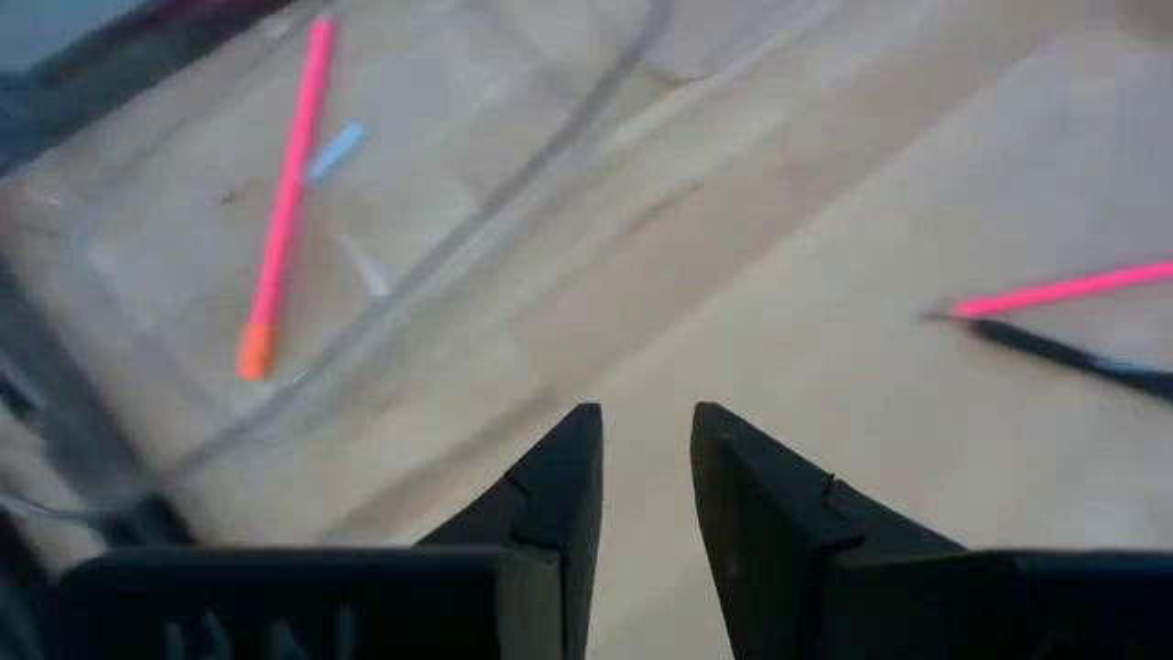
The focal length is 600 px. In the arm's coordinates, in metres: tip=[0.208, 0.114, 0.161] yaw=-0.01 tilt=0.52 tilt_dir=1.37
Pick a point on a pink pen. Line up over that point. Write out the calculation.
Pink pen: pixel (285, 184)
Going straight down, the gripper lands at: (573, 436)
Gap right in the picture ≈ -0.140 m
Gap up in the picture ≈ 0.119 m
Picture right, in the arm's axes = (cos(yaw), sin(yaw)) = (cos(-0.01), sin(-0.01)) = (1.000, -0.010)
Picture up, in the arm's axes = (-sin(yaw), cos(yaw)) = (0.010, 1.000)
Move = gap right * picture right + gap up * picture up = -0.140 * (1.000, -0.010) + 0.119 * (0.010, 1.000) = (-0.139, 0.120) m
Goal = tip + move = (0.208, 0.114) + (-0.139, 0.120) = (0.069, 0.234) m
Distance to move = sqrt((-0.139)^2 + 0.120^2) = 0.184 m
Lined up to begin with (within 0.02 m)? 0.184 >= 0.02, so no
